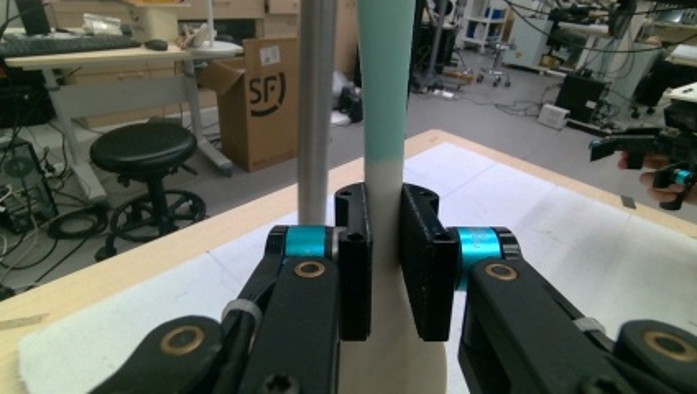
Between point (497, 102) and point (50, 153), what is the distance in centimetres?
340.5

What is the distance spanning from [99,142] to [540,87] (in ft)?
14.021

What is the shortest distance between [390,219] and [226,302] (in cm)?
34.9

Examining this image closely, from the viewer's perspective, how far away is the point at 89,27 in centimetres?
147.6

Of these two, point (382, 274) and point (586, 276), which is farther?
point (586, 276)

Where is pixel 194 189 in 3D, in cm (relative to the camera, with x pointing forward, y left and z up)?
(171.1, 74.0, 3.6)

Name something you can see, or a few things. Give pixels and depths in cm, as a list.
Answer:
- utensil (387,91): 8.6 cm
- steel pole (318,105): 19.4 cm

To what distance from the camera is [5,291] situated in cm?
107.6

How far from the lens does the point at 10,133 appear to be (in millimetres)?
1294

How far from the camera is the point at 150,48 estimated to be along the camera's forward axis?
138.1 cm

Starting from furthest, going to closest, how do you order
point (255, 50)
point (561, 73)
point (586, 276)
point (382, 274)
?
1. point (561, 73)
2. point (255, 50)
3. point (586, 276)
4. point (382, 274)

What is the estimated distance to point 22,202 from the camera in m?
1.293

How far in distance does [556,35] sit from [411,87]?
232.4 centimetres

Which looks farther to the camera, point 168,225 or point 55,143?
point 55,143

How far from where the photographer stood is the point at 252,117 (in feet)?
5.750

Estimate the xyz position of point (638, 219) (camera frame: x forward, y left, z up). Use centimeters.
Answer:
(61.9, -50.7, -3.9)

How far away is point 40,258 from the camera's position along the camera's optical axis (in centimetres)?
124.5

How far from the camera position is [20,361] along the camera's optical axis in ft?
1.043
